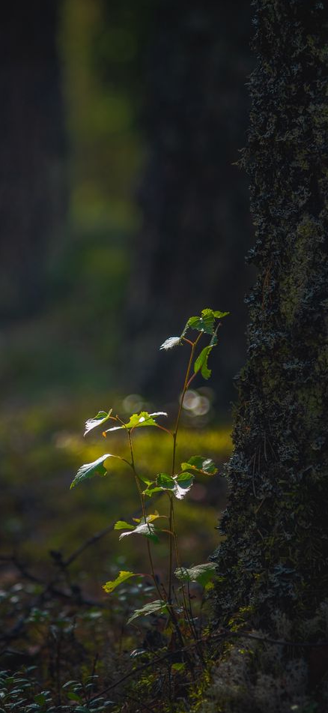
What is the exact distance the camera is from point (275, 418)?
2.38 metres

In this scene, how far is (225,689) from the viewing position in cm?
211

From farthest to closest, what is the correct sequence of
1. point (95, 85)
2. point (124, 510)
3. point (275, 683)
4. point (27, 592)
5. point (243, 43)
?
point (95, 85) > point (243, 43) > point (124, 510) > point (27, 592) > point (275, 683)

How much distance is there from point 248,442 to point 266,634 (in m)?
0.60

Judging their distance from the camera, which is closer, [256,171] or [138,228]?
[256,171]

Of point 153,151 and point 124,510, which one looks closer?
point 124,510

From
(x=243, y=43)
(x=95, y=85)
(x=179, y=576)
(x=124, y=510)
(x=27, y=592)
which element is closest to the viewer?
(x=179, y=576)

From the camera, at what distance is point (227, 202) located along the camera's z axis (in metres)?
8.84

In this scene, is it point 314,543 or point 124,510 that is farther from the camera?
point 124,510

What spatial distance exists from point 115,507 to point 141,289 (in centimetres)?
486

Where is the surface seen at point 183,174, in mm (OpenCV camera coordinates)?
(233, -2223, 9140)

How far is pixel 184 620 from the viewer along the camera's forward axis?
2.65 meters

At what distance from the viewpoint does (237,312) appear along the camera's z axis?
8.93 m

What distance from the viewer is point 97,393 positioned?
10102 millimetres

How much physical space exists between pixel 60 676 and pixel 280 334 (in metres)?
1.74

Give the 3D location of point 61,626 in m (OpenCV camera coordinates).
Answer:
(-0.48, 1.26, 3.44)

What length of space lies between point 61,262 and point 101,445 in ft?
31.5

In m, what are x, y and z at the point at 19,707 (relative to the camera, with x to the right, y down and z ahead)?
(-0.50, 1.20, 2.51)

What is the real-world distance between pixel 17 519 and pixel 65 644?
2.31 m

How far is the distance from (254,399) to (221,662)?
83 centimetres

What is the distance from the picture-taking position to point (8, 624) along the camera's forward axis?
12.6 ft

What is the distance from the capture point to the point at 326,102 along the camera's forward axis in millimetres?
2248

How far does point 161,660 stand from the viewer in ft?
8.22
